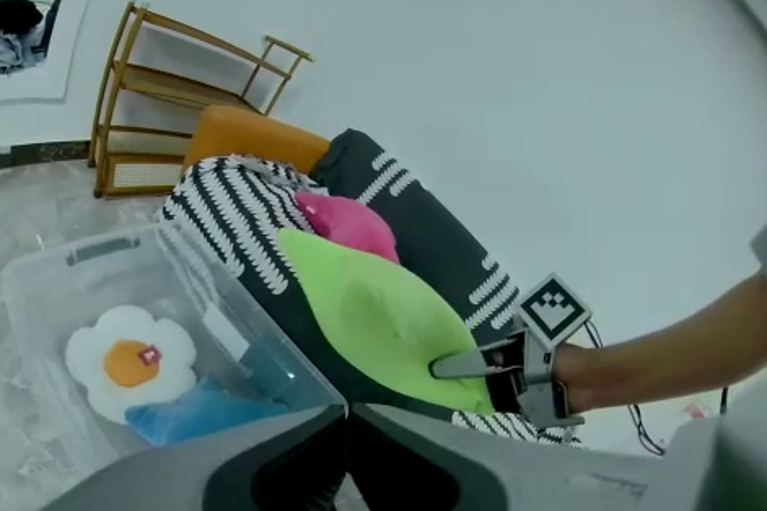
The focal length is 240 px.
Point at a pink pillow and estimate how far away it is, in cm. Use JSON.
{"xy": [339, 220], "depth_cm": 60.2}
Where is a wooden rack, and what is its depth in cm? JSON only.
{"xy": [132, 158], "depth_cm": 70.8}
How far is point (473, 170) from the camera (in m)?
0.876
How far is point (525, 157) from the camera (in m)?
0.769
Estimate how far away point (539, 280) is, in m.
0.861
